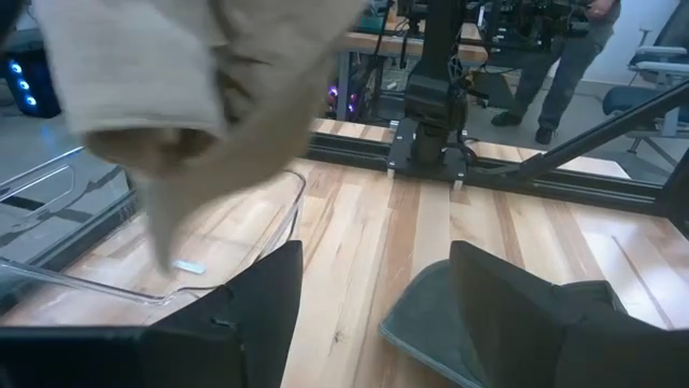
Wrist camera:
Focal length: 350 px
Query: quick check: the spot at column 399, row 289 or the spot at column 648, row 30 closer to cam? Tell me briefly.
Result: Should be the spot at column 399, row 289.
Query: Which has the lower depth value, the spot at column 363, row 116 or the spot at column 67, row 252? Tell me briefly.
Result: The spot at column 67, row 252 is closer to the camera.
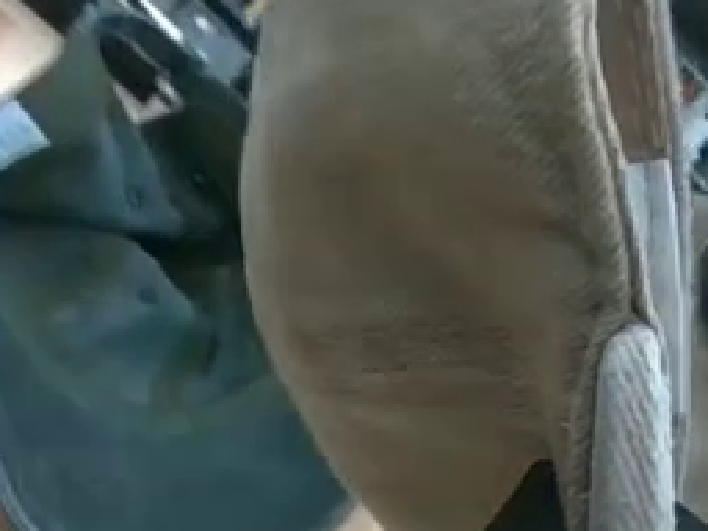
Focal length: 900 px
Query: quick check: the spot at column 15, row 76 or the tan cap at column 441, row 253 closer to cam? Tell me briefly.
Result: Should be the tan cap at column 441, row 253.
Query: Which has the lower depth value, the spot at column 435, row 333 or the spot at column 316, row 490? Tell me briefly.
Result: The spot at column 435, row 333 is closer to the camera.
